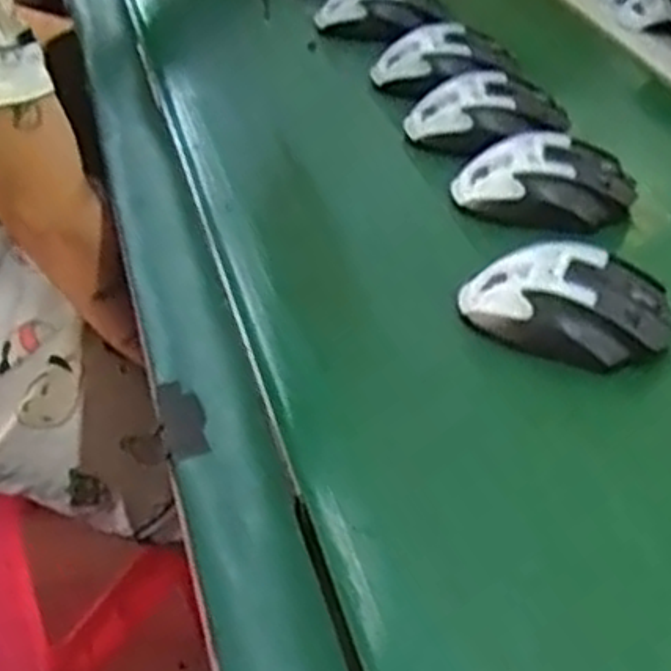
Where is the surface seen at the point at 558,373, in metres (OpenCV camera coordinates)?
(0.128, 0.022, 0.639)

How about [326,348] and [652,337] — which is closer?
[652,337]

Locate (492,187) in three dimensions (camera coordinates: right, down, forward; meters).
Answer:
(0.106, -0.101, 0.752)

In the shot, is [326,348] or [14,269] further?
[14,269]

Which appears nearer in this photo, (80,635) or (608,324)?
(608,324)

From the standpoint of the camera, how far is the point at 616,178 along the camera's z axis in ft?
2.510

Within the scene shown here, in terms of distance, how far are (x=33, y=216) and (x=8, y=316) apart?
168 millimetres

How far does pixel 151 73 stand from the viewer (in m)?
1.004

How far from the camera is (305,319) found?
0.751 metres

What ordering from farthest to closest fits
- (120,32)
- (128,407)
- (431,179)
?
(120,32)
(128,407)
(431,179)

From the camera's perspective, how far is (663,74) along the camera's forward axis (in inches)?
39.86

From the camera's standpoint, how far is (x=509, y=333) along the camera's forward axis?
639 millimetres

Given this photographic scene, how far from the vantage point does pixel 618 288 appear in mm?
633

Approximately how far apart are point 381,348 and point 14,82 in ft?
1.034

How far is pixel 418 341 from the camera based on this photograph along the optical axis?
714 millimetres

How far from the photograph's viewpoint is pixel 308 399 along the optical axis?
70.7 centimetres

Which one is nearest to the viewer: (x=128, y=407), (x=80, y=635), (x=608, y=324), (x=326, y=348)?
(x=608, y=324)

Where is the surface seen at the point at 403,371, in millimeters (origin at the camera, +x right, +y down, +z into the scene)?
(43, 23, 702)

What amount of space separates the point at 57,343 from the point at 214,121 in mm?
242

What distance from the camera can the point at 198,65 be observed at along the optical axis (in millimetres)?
1128

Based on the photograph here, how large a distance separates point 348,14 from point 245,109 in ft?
0.436

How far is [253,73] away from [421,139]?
11.11 inches

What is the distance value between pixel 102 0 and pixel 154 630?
2.480ft
